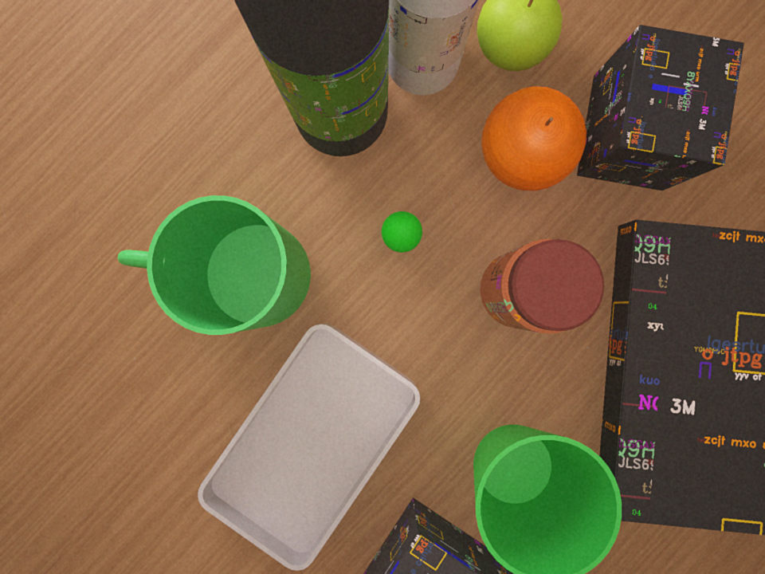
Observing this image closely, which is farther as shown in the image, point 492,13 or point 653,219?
point 653,219

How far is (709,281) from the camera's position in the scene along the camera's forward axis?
0.391m

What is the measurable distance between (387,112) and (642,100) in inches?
7.33

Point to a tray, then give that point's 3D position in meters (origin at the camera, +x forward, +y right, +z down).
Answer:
(309, 446), at (0.416, -0.057, 0.125)

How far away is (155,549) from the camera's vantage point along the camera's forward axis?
416 mm

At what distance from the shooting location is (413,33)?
33.6 centimetres

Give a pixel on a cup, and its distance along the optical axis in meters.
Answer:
(544,501), 0.401 meters

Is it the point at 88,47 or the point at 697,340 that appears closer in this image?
the point at 697,340

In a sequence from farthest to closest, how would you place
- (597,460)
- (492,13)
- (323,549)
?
(323,549)
(492,13)
(597,460)

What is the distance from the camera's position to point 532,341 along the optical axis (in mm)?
420

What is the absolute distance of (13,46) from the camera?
43.1cm

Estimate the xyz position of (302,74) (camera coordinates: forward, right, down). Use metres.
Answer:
(0.276, -0.042, -0.111)

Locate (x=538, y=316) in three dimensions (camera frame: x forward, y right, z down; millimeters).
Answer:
(318, 94, 18)

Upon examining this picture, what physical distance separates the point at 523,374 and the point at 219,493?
25.8cm

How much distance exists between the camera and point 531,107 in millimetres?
360

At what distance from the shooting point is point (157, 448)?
0.419m

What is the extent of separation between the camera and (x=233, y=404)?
0.420 metres

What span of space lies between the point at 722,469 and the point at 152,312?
0.448m

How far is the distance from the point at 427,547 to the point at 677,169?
31.0cm
